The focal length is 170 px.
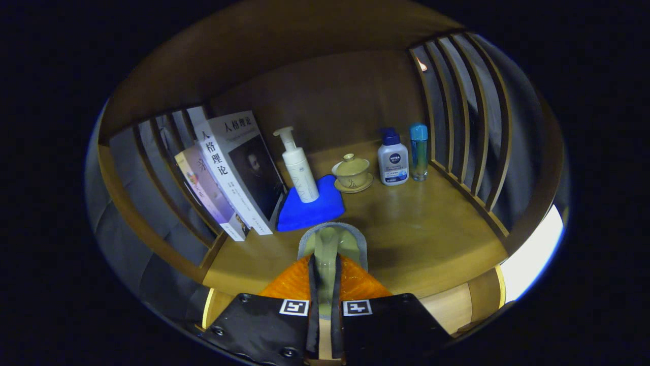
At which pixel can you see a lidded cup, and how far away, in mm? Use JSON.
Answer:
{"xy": [351, 172], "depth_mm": 318}

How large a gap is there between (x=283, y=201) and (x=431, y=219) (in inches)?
12.34

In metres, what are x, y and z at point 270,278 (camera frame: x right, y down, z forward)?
(-0.091, 0.160, 0.214)

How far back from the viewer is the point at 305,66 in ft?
0.872

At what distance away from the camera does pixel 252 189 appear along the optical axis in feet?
0.904

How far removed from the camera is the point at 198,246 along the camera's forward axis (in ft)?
0.805

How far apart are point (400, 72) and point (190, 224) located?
0.579 m

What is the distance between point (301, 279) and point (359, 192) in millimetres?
277

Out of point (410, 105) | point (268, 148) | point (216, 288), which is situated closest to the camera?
point (216, 288)

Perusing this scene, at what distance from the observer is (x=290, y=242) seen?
0.276 m

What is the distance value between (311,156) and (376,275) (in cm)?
32.3

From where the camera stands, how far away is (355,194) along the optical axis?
349 millimetres

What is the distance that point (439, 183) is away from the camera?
300mm

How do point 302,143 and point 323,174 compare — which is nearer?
point 302,143

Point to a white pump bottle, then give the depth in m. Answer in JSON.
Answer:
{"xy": [299, 168], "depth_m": 0.305}

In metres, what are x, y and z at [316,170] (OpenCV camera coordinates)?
(-0.031, -0.057, 0.414)

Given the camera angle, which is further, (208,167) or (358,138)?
(358,138)

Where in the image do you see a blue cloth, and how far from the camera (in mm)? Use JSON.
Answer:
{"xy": [310, 206], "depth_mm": 319}

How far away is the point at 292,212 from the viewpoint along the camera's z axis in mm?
312

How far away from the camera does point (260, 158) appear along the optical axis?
1.084 feet
